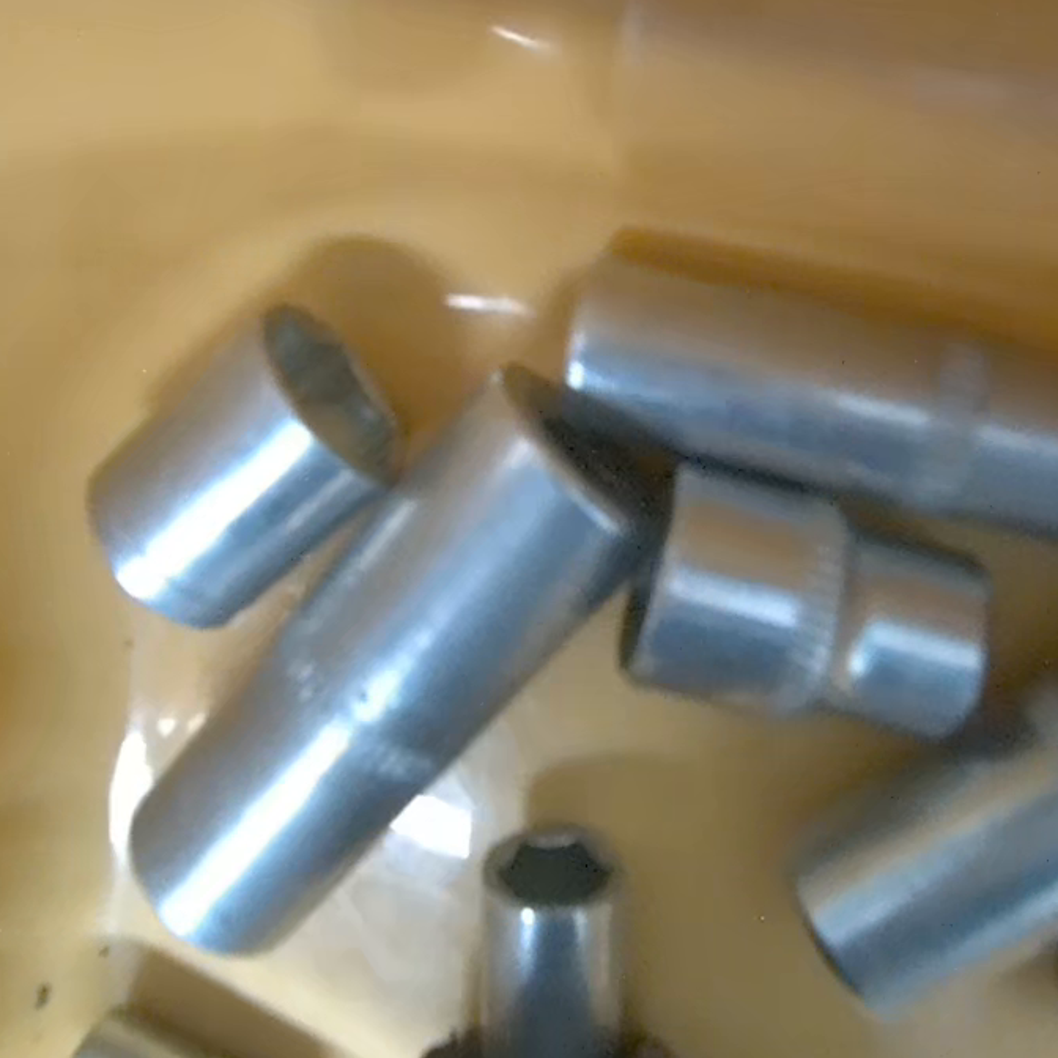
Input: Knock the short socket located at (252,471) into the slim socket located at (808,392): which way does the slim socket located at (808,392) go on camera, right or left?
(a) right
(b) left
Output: a
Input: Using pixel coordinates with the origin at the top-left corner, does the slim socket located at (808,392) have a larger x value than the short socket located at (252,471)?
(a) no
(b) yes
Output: b
